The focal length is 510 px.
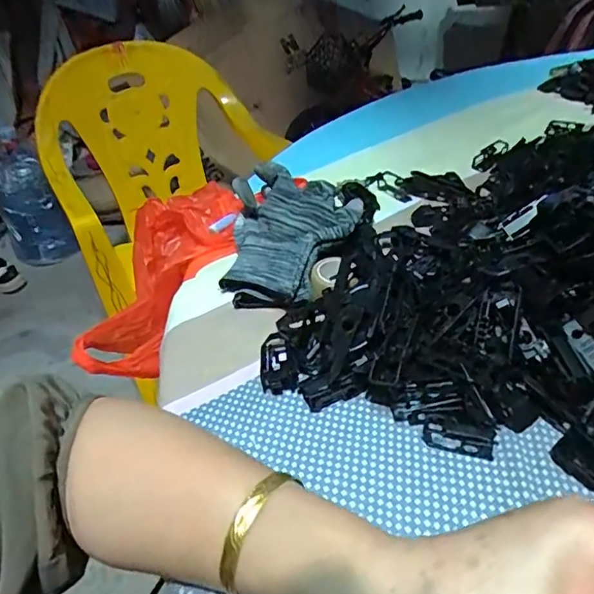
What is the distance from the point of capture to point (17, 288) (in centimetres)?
204.3

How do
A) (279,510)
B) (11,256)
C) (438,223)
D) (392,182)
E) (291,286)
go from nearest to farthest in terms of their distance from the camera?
1. (279,510)
2. (291,286)
3. (438,223)
4. (392,182)
5. (11,256)

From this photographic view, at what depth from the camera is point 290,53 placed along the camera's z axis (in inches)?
90.55

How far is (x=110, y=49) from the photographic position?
1.366m

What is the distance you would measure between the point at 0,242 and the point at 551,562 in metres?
2.701

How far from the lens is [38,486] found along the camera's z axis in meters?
0.233

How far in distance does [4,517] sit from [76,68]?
4.469 ft

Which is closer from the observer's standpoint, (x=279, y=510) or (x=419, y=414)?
(x=279, y=510)

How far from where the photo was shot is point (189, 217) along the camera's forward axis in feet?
1.695

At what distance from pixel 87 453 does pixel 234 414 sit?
0.100m

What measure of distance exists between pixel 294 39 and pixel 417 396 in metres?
2.297

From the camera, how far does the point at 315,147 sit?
0.697m

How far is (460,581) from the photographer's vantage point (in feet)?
0.510

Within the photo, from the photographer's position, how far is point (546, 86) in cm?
73.1

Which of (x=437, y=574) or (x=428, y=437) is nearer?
(x=437, y=574)

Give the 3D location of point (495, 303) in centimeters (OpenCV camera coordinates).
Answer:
(11.9, 0.4, 30.5)

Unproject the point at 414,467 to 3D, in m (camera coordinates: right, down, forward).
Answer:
(0.066, 0.096, 0.287)

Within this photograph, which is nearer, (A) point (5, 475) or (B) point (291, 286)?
(A) point (5, 475)

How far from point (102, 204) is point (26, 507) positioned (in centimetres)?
226.7

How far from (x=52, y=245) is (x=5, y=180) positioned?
12.51 inches

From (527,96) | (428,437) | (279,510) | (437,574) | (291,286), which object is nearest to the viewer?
(437,574)

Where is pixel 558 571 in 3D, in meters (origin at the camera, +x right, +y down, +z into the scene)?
(0.078, 0.082, 0.152)

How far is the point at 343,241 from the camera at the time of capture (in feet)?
1.377
